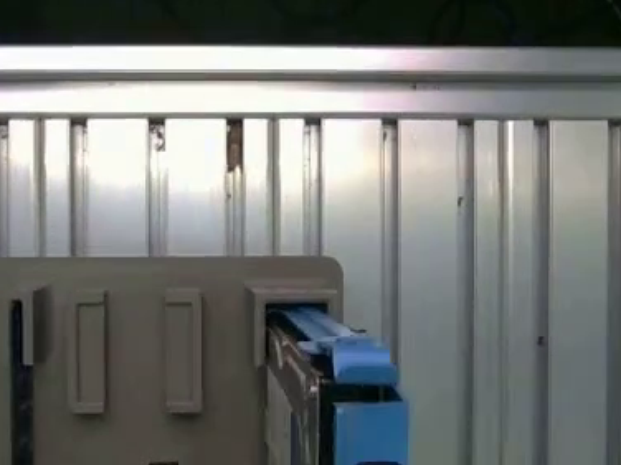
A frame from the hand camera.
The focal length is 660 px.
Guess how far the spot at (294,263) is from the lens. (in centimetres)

approximately 33.2 cm

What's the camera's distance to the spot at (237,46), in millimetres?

approximately 334 mm

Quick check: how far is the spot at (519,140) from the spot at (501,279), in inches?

approximately 2.9 in

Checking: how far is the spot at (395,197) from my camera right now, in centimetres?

approximately 35.0 cm

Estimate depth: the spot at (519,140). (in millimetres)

approximately 356 mm

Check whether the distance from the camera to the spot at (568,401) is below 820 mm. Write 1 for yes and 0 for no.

1

